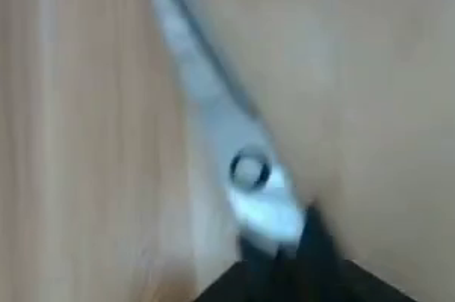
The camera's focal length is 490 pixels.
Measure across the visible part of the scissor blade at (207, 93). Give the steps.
Actual size ≈ 1.5 cm
Endpoints: (187, 102), (235, 82)
Size in the image = √((235 − 187)² + (102 − 82)²) = 52 px
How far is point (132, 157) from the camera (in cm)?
14.4
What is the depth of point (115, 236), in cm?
14.3
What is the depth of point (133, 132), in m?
0.14
